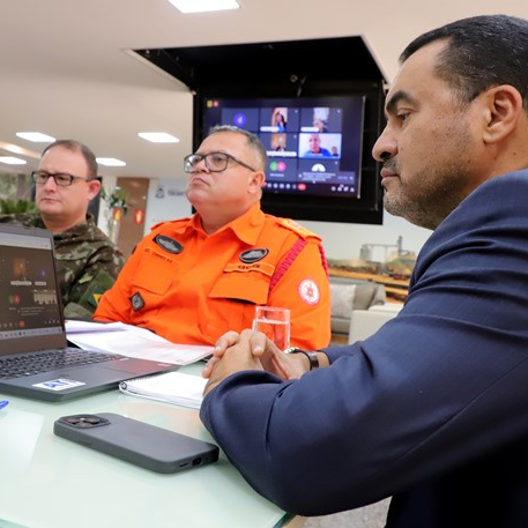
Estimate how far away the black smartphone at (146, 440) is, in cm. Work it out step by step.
Edges: (60, 417), (210, 464)
True span across the line of sight ≈ 17.3 cm
Span in pixels = √((210 − 60)² + (464 − 417)²) = 157 px
Focal length ≈ 610 px
Distance = focal length × true span / span in pixels = 610 × 17.3 / 157 = 67.2 cm
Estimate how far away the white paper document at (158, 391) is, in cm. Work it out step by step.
Edges: (120, 383), (202, 400)
True span across the line of sight ≈ 13.4 cm
Span in pixels = √((202 − 120)² + (400 − 383)²) = 84 px
Distance = focal length × true span / span in pixels = 610 × 13.4 / 84 = 97.3 cm
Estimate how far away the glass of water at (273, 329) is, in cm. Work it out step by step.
Edges: (281, 307), (281, 350)
True span across the line of sight ≈ 9.0 cm
Span in pixels = 350 − 307 = 43 px
Distance = focal length × true span / span in pixels = 610 × 9.0 / 43 = 127.7 cm
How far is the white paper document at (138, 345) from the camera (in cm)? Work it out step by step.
Edges: (65, 328), (211, 352)
True span across the line of sight ≈ 34.4 cm
Span in pixels = √((211 − 65)² + (352 − 328)²) = 148 px
Distance = focal length × true span / span in pixels = 610 × 34.4 / 148 = 141.8 cm
